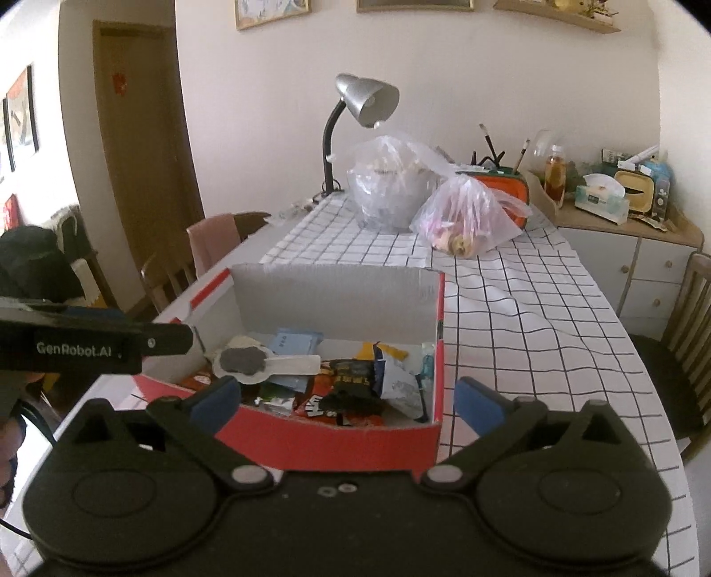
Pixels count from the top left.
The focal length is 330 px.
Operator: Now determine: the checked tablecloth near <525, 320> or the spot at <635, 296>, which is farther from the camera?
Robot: The spot at <635, 296>.
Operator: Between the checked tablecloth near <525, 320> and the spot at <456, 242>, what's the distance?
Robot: 23 cm.
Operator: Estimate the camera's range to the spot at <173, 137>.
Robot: 214 cm.
